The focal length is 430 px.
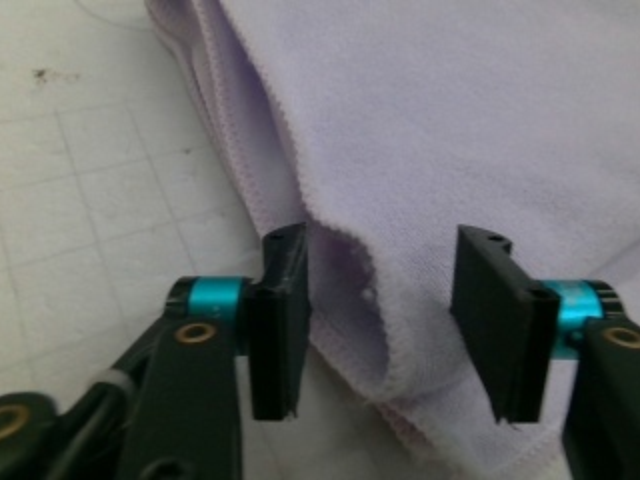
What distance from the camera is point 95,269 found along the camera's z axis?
10.8 cm

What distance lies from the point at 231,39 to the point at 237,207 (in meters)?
0.047

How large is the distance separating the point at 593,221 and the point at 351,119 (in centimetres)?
8.7

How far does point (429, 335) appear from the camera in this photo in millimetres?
95

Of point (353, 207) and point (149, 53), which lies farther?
point (149, 53)

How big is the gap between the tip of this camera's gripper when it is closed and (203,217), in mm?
51

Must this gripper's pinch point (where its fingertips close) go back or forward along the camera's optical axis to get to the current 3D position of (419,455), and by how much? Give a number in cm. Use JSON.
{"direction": "back", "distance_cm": 2.6}

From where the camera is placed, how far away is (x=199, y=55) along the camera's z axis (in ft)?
0.414

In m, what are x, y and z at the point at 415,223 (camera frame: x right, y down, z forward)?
(0.026, -0.005, 0.118)

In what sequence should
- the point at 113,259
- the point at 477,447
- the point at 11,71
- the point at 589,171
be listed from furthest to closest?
the point at 589,171
the point at 11,71
the point at 113,259
the point at 477,447

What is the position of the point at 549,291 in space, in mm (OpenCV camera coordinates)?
(37, 8, 69)

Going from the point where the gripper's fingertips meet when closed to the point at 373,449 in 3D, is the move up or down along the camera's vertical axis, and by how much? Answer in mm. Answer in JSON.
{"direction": "down", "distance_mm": 43}

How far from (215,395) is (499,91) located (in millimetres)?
160

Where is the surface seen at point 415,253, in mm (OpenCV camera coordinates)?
(25, 3, 111)

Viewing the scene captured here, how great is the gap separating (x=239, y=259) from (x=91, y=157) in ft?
0.172

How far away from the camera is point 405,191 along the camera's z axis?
12.5 centimetres

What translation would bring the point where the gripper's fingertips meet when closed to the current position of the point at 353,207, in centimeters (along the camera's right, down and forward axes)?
(-0.7, -1.5, 0.3)

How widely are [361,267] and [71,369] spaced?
6.7 centimetres

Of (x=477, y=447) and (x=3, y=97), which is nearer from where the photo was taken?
(x=477, y=447)

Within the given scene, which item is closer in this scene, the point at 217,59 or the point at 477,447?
the point at 477,447

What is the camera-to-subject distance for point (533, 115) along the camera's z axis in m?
0.166

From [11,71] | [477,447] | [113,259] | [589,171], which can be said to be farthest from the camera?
[589,171]

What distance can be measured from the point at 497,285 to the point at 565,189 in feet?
0.302

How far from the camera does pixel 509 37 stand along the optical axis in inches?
7.29

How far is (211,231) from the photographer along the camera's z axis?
0.121 meters

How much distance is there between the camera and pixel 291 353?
72 mm

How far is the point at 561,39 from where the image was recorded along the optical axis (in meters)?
0.195
